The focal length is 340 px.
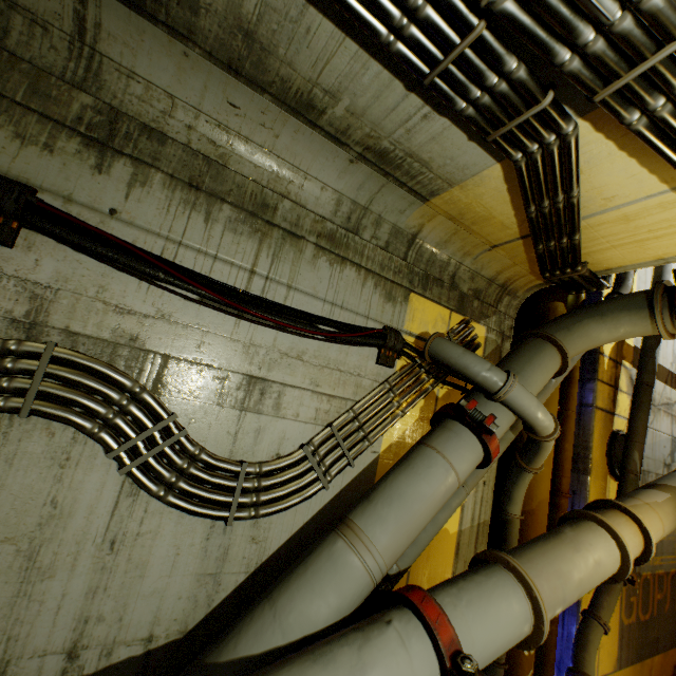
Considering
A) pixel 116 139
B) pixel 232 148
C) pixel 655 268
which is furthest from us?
pixel 655 268

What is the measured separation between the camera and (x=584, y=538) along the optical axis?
313 cm

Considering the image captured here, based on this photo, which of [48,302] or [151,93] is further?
[151,93]

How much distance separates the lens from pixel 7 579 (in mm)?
1956

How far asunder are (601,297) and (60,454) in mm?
7622

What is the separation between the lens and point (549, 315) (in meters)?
4.68

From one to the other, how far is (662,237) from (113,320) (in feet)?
14.9

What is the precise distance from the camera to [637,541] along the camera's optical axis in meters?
3.39

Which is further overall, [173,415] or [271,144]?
[271,144]

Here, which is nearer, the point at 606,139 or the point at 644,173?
the point at 606,139

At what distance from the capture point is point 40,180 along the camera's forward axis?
2135mm

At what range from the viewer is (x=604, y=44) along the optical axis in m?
1.61

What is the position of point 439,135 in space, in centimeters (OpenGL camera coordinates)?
(75, 149, -248)

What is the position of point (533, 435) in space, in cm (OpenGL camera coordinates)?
(198, -99, -341)

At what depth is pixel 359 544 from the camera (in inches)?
94.0

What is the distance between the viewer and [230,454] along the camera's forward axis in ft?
8.61

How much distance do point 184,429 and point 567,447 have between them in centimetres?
553

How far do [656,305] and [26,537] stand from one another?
551 cm

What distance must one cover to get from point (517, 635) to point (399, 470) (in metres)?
1.30

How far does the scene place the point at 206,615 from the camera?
97.3 inches

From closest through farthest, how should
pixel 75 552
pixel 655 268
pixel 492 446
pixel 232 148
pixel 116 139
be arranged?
pixel 75 552 → pixel 116 139 → pixel 232 148 → pixel 492 446 → pixel 655 268

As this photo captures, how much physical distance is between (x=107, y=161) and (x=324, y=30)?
5.42 feet

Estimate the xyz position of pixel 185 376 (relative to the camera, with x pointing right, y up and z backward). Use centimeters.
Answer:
(-113, -28, -249)
